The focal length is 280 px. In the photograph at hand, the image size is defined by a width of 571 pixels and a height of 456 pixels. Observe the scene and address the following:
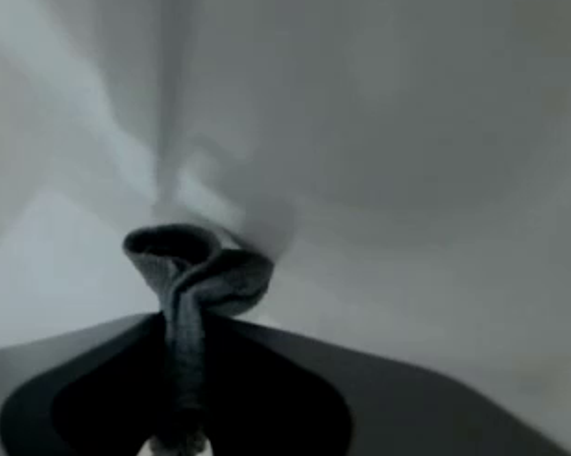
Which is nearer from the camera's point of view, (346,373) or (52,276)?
(346,373)

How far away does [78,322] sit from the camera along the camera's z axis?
116 mm

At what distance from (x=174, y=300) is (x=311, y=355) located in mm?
55

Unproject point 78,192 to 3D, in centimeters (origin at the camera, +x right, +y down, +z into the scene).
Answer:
(-10.9, -1.6, 12.0)

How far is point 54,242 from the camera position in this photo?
0.113 metres

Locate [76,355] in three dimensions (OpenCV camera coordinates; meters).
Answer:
(-0.052, 0.038, 0.059)

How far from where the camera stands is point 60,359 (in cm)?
5.6

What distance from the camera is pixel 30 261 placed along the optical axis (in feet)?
0.347

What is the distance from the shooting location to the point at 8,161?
0.098m

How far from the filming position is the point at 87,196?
0.403ft

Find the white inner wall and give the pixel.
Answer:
(372, 74)

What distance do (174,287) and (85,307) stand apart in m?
0.061

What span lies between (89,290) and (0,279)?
51mm

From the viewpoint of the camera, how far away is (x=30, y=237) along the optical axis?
10.6 cm

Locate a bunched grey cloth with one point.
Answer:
(196,266)

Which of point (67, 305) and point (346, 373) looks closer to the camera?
point (346, 373)

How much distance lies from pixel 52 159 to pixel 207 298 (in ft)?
0.372

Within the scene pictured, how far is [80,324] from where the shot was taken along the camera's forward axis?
0.116 meters
